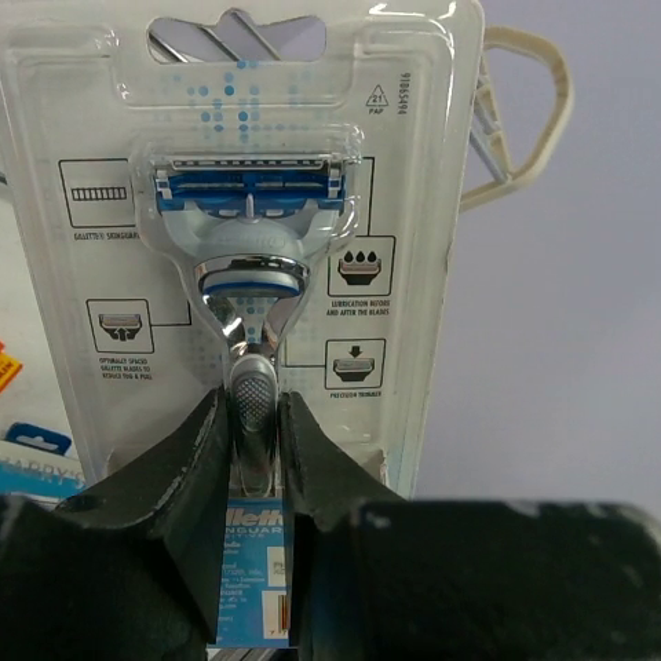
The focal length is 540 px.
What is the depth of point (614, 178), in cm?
62.3
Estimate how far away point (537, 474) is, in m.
0.731
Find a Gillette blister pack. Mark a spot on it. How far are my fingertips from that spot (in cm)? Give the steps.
Where the fingertips would meet: at (259, 399), depth ~ 14.9 cm
Gillette blister pack: at (236, 221), depth ~ 11.8 cm
Forward = object depth - fingertip depth = 11.8 - 14.9 = -3.1 cm
Right of the fingertips ~ -0.4 cm
Down from the fingertips ~ -4.2 cm
Straight-line distance = sqrt(forward**2 + right**2 + down**2) = sqrt((-3.1)**2 + (-0.4)**2 + (-4.2)**2) = 5.2 cm
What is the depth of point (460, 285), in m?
0.747
